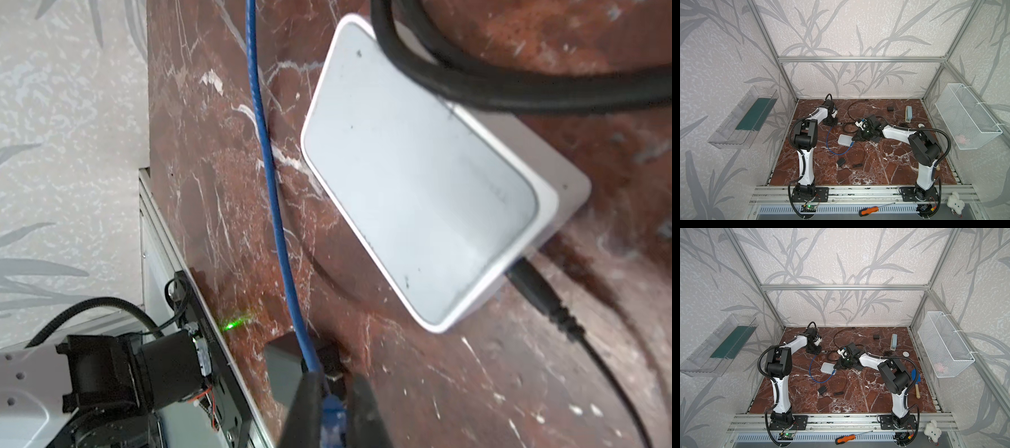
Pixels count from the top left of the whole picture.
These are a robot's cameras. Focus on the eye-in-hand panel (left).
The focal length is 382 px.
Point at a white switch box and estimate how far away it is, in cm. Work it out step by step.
Position in the image: (416, 177)
Endpoints: (322, 69), (514, 261)
Span in the image = sqrt((514 - 322)^2 + (261 - 69)^2) = 272 px
Actual span ≈ 10.3 cm
Depth = focal length * actual span / span in the image = 382 * 10.3 / 272 = 14.5 cm
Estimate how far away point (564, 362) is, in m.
0.123
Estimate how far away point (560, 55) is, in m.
0.113
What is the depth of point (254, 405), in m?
0.347
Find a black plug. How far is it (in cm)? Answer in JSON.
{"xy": [534, 291], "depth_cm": 11.2}
